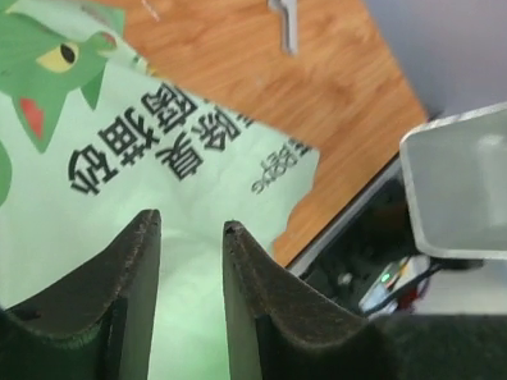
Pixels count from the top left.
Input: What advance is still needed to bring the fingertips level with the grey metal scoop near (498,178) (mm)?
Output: 85 mm
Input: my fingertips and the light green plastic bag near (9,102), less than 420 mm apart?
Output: Yes
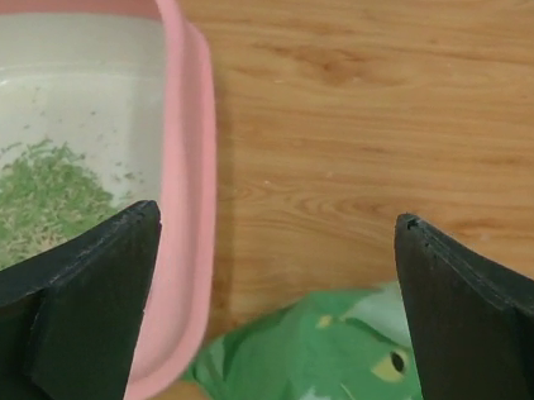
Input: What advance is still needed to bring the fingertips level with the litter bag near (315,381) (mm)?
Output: 10 mm
